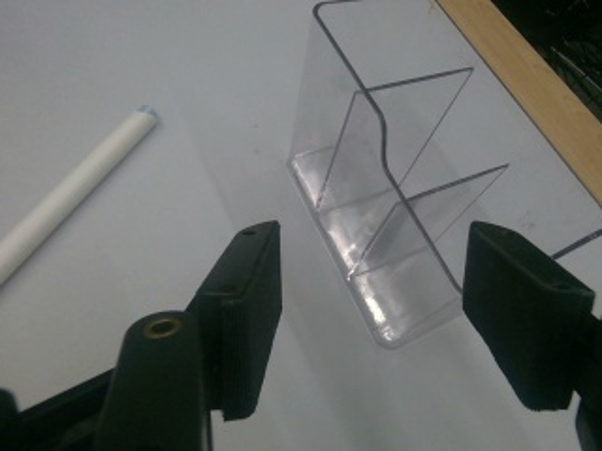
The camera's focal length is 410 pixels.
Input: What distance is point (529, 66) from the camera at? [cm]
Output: approximately 37.3 cm
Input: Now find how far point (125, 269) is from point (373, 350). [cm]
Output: approximately 13.0 cm
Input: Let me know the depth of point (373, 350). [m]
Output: approximately 0.207 m
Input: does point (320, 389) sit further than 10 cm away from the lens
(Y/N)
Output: Y
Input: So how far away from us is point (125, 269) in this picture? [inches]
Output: approximately 8.1 in
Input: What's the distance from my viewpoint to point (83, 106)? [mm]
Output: approximately 248 mm
